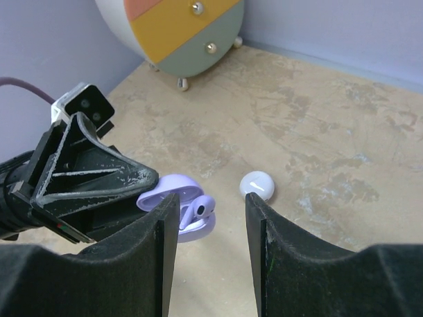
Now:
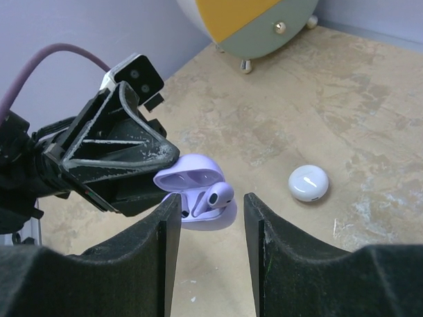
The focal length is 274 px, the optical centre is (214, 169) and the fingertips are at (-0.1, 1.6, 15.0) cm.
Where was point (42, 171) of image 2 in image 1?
out of view
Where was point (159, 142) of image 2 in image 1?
[136, 167]
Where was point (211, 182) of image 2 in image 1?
[190, 197]
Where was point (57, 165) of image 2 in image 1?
[26, 203]
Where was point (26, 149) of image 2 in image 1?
out of view
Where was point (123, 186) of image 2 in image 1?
[99, 214]
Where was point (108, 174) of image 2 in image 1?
[88, 204]
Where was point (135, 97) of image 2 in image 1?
[92, 126]
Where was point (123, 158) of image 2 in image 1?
[101, 187]
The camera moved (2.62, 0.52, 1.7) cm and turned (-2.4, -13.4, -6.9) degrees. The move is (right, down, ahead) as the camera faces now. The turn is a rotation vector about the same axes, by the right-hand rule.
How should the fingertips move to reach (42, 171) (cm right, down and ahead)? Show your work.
In image 1: out of view, so can't triangulate
Estimated depth ≈ 24.0 cm
Right of the camera ≈ -15.3 cm
Down from the camera ≈ 0.2 cm
Offset = (right, down, depth) - fingertips = (-15.3, 0.2, 24.0) - (-0.1, 1.6, 15.0) = (-15.2, -1.4, 9.0) cm
Between the fingers? no
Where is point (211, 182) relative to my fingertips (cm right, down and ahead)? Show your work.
In image 1: (190, 197)
Lens distortion: small
Corrected for the turn = (190, 197) rotated by (2.4, 13.4, 6.9) degrees = (252, 186)
Shift in x = 252 - 211 = 41 px
Pixels from centre = 252 - 214 = 38 px
Depth = (focal length * move right - pixels from centre * move ahead) / shift = (274 * 2.62 - 38 * 1.7) / 41 = (717.88 - 64.6) / 41 = 653.28 / 41 = 15.9 cm
Right of the camera = (x - centre x) * depth / focal length = (211 - 214) * 15.9 / 274 = -0.2 cm
Down from the camera = (y - centre y) * depth / focal length = (182 - 169) * 15.9 / 274 = 0.8 cm
Offset = (right, down, depth) - fingertips = (-0.2, 0.8, 15.9) - (-0.1, 1.6, 15.0) = (-0.1, -0.8, 0.9) cm
Between the fingers? maybe
